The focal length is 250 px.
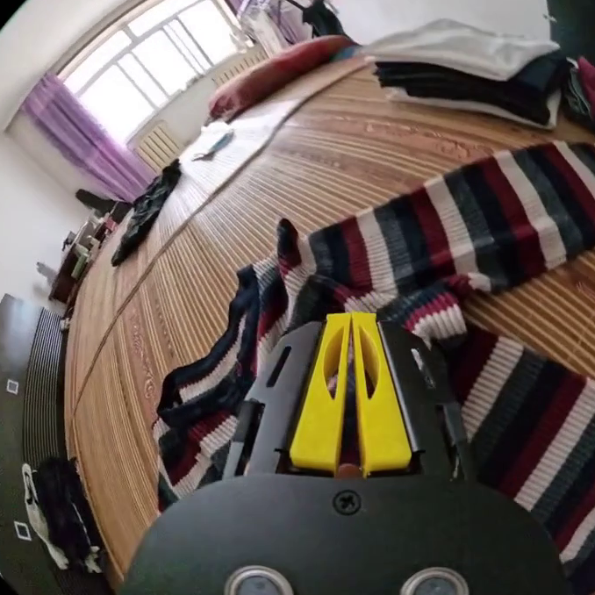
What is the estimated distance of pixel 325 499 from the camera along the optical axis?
44 millimetres

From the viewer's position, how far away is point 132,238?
1001mm

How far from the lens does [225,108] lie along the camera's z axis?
1.07 m

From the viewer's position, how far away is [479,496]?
0.04 meters

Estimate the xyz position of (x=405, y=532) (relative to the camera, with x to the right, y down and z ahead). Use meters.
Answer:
(0.020, 0.049, 0.033)

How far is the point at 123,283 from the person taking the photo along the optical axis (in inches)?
33.08

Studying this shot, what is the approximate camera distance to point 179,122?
356.6 centimetres

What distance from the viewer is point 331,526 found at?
0.04m

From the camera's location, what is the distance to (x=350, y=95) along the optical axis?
542mm

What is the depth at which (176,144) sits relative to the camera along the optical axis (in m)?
3.77

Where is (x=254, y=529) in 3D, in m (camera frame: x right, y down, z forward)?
(-0.012, 0.049, 0.039)

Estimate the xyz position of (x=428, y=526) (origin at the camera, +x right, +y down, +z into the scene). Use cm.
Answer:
(2.5, 4.9, 3.3)
